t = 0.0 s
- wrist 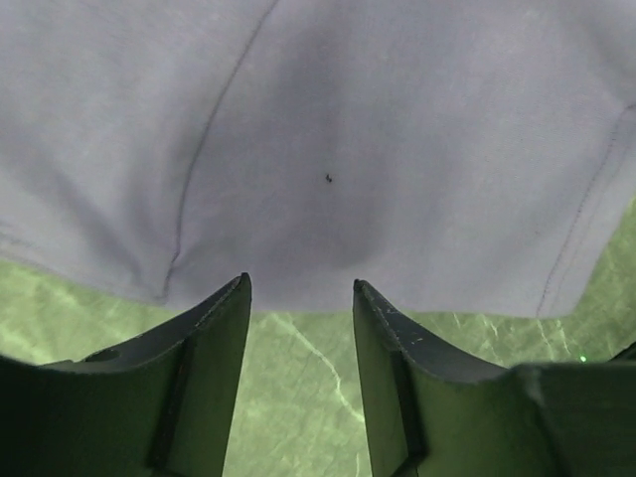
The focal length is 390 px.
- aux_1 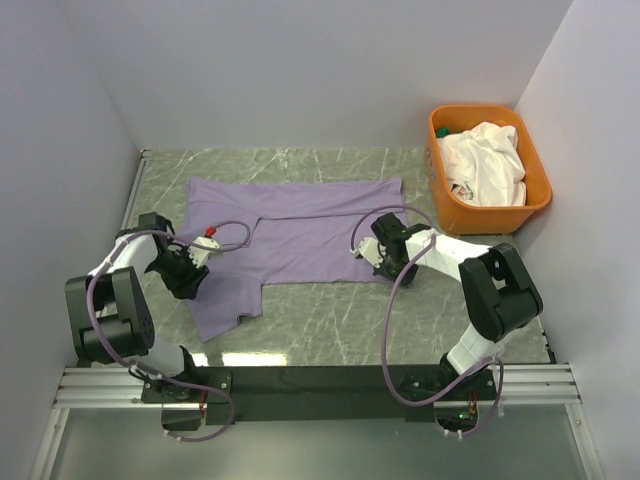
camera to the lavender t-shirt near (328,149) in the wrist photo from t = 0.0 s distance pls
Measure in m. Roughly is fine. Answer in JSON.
{"estimate_m": 0.14}
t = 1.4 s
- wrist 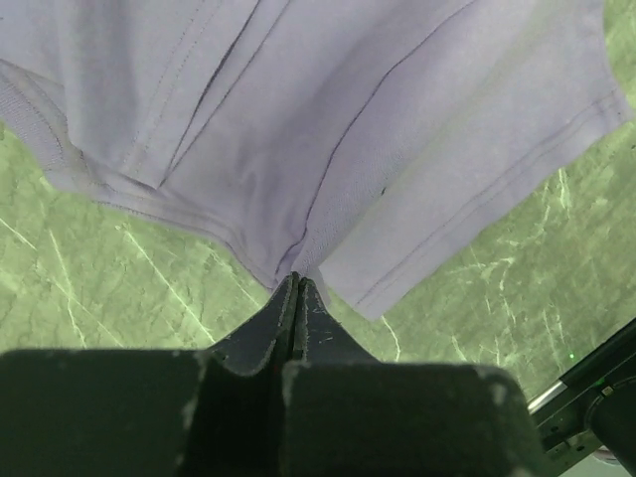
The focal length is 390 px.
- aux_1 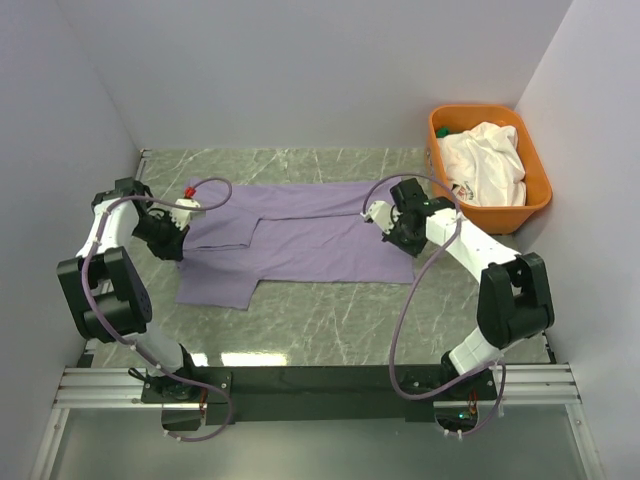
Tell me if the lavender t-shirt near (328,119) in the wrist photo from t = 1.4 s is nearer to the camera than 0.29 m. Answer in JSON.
{"estimate": true}
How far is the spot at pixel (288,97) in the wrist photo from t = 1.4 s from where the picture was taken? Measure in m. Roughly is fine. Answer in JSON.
{"estimate_m": 0.19}
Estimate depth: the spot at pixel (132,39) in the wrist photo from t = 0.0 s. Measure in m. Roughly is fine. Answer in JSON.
{"estimate_m": 0.12}
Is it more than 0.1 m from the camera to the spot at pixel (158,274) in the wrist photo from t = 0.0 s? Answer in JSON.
{"estimate": true}
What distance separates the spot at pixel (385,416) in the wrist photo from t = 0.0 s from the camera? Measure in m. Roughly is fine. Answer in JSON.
{"estimate_m": 0.08}
